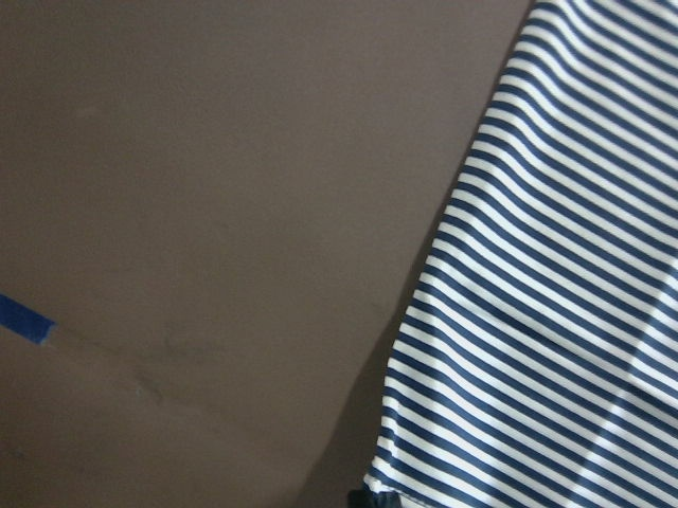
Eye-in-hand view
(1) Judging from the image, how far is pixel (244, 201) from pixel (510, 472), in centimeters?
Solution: 13.4 cm
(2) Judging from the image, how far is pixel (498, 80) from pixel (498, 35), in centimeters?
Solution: 1.6 cm
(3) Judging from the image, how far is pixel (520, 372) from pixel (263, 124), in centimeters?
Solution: 12.7 cm
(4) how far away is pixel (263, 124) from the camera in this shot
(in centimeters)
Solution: 17.6 cm
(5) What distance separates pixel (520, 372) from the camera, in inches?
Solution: 6.8 in
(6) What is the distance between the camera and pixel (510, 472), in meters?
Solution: 0.173 m
